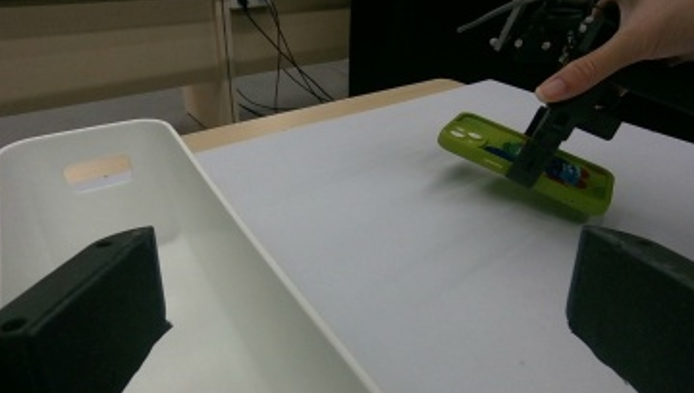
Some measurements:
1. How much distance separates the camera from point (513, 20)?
32.6 cm.
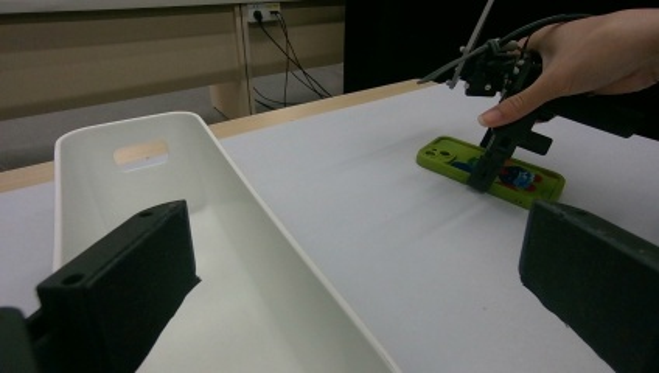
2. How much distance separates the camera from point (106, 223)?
27.7 cm.
